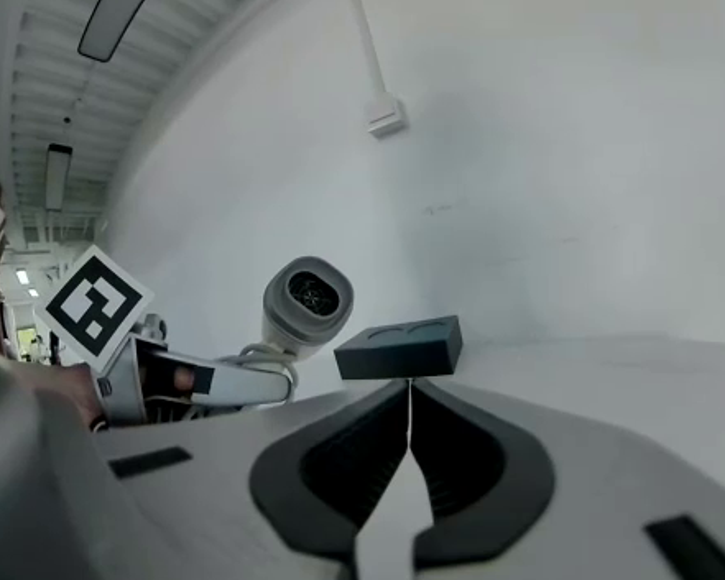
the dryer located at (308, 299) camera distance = 19.8 cm
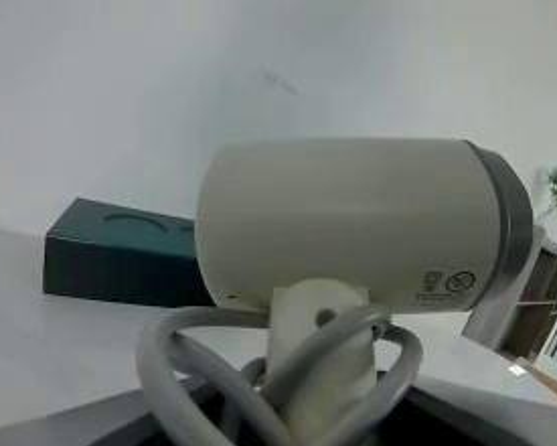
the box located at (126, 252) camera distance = 31.2 cm
